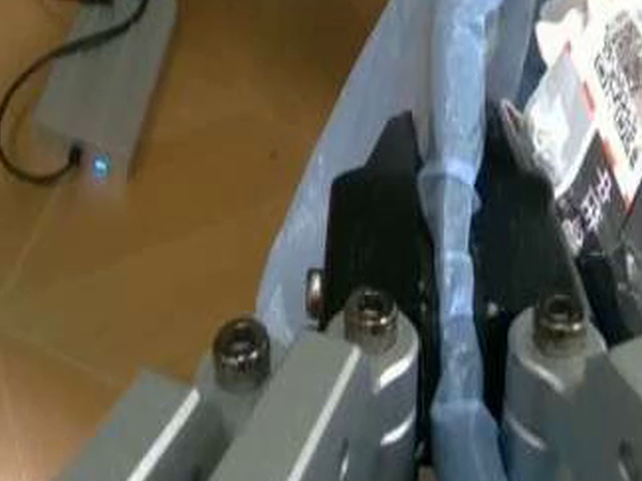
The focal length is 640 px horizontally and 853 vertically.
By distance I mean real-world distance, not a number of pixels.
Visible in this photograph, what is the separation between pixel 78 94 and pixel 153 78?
11.0 cm

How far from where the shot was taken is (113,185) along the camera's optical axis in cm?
97.1

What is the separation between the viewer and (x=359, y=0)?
1.246 meters

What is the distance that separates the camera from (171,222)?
0.972m

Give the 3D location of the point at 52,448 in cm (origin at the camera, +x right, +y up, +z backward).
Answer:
(-31.6, -18.3, -82.1)

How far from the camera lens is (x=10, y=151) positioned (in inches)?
37.29

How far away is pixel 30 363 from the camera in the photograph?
0.854m

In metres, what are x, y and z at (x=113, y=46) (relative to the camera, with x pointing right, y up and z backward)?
(-0.318, 0.227, -1.017)

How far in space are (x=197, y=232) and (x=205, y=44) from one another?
0.900 feet

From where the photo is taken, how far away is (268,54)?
3.732ft

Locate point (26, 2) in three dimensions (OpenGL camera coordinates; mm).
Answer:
(-463, 284, -1043)

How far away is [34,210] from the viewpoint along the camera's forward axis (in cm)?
92.5

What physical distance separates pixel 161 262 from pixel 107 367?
131 millimetres

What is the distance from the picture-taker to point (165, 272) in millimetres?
943

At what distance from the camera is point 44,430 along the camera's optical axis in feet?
2.721
